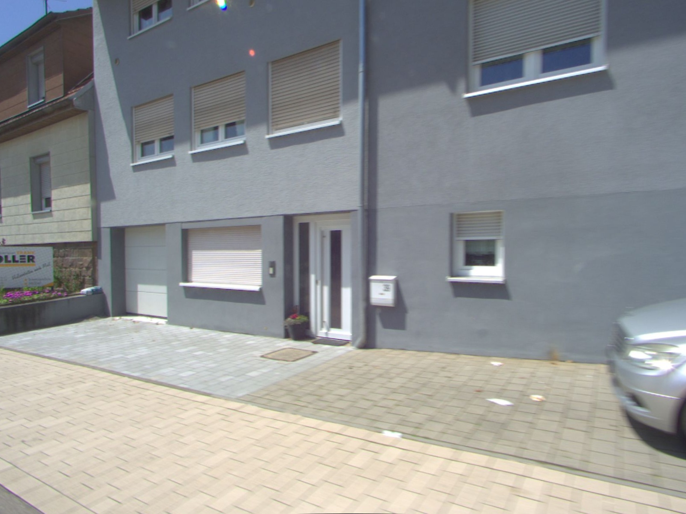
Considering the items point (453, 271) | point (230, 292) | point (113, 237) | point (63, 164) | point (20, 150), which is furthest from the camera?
point (20, 150)

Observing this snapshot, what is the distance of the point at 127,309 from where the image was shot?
10642 millimetres

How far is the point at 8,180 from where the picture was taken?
13.3m

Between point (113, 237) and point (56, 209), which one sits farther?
point (56, 209)

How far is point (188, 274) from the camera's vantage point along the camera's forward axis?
894 cm

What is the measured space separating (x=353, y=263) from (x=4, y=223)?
1290cm

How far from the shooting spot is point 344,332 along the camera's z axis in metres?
7.01

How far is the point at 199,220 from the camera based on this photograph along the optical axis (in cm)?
858

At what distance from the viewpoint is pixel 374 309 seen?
20.7 feet

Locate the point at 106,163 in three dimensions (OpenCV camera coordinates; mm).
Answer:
(-5791, -2186, 10435)

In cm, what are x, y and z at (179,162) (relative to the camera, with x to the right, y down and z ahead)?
(-342, -189, 887)

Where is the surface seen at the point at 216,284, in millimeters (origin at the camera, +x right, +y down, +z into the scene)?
(-2503, 534, 8387)

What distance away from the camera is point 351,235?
6.96 meters

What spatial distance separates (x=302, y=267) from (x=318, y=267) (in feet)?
1.59

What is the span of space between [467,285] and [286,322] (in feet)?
10.2

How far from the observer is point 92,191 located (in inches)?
415

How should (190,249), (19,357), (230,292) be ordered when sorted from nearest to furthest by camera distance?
(19,357)
(230,292)
(190,249)

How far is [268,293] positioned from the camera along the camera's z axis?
753 cm

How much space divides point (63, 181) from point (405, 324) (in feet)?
33.7

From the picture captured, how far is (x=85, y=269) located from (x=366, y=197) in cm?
835

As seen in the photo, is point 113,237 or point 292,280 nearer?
point 292,280

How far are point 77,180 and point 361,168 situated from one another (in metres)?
8.48

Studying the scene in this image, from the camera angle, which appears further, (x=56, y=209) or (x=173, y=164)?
(x=56, y=209)
